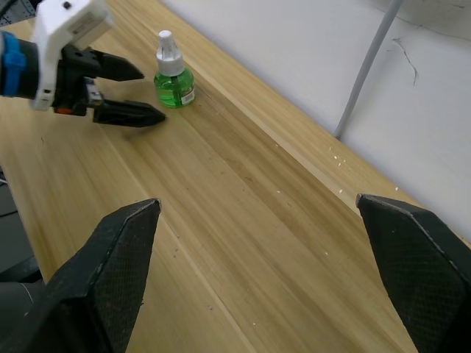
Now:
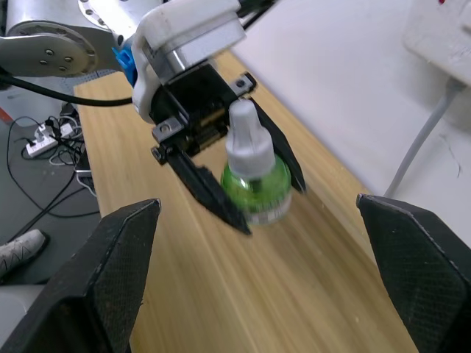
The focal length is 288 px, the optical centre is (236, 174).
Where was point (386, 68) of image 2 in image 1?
out of view
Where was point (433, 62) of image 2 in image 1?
out of view
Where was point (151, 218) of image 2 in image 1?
on the gripper
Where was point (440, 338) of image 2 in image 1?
on the gripper
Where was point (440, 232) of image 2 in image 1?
on the gripper
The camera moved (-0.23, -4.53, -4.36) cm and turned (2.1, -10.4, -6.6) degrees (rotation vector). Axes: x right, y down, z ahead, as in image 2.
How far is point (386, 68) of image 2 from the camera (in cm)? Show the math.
In image 1: out of view, so can't triangulate
Depth by eye: about 25.9 cm
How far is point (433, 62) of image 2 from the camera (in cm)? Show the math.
In image 1: out of view, so can't triangulate
Depth by eye: about 17.7 cm
